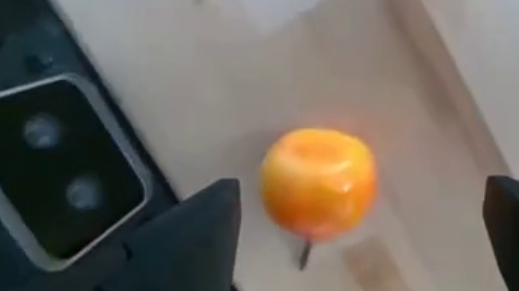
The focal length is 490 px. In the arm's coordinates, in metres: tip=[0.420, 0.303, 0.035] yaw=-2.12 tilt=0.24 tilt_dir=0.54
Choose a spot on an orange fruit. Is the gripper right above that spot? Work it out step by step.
Orange fruit: pixel (319, 181)
Spot straight below the gripper: (380, 166)
Gap right in the image ≈ -0.013 m
Gap up in the image ≈ -0.001 m
Image right, in the arm's axes = (cos(yaw), sin(yaw)) = (cos(-2.12), sin(-2.12)) = (-0.522, -0.853)
Image up, in the arm's axes = (-sin(yaw), cos(yaw)) = (0.853, -0.522)
Move = gap right · image right + gap up · image up = -0.013 · (-0.522, -0.853) + (-0.001) · (0.853, -0.522) = (0.006, 0.012) m
Target = tip + move = (0.420, 0.303) + (0.006, 0.012) = (0.426, 0.315) m
Distance to move = √(0.006² + 0.012²) = 0.013 m
Lined up (within 0.02 m)? 0.013 < 0.02, so yes
